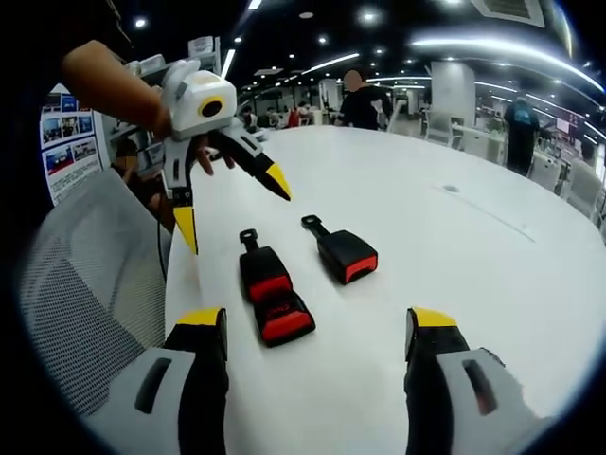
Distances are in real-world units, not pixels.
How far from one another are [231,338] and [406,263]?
0.763ft

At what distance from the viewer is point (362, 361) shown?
0.146 meters

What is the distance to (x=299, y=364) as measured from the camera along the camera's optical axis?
151 millimetres

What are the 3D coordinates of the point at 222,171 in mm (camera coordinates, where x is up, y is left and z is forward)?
(221, 354, 756)

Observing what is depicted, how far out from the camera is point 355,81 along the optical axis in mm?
1371

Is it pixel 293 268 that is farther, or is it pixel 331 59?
pixel 331 59

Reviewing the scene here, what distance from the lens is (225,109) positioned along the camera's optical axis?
0.173 meters

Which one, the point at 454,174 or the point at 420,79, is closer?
the point at 454,174

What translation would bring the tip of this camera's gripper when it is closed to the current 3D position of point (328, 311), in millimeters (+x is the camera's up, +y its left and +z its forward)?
(-31, -17, 74)

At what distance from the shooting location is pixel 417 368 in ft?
0.278

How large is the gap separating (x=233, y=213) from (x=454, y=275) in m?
0.421

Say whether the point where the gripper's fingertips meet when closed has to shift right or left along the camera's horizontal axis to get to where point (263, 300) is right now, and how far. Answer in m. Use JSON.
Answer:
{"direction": "left", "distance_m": 0.050}

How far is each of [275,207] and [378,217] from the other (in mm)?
210

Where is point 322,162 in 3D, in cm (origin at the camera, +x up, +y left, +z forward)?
(21.6, -4.8, 67.7)

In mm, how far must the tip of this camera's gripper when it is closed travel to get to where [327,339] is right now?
69

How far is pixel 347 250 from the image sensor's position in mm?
237

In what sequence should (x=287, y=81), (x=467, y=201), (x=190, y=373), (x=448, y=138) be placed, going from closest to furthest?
(x=190, y=373) → (x=467, y=201) → (x=448, y=138) → (x=287, y=81)

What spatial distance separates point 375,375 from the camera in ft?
0.431

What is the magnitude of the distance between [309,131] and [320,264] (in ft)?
4.640

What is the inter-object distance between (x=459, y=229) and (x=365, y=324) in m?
0.256

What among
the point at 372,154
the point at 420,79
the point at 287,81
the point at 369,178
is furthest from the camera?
the point at 287,81

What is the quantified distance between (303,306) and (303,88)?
6673 mm

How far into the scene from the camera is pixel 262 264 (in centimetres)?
22.5

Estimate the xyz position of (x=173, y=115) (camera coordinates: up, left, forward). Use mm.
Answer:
(113, 139, 149)

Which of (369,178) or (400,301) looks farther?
(369,178)

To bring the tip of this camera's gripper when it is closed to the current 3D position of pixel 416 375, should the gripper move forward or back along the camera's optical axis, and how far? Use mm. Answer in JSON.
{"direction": "back", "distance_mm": 43}

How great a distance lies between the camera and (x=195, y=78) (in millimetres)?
137
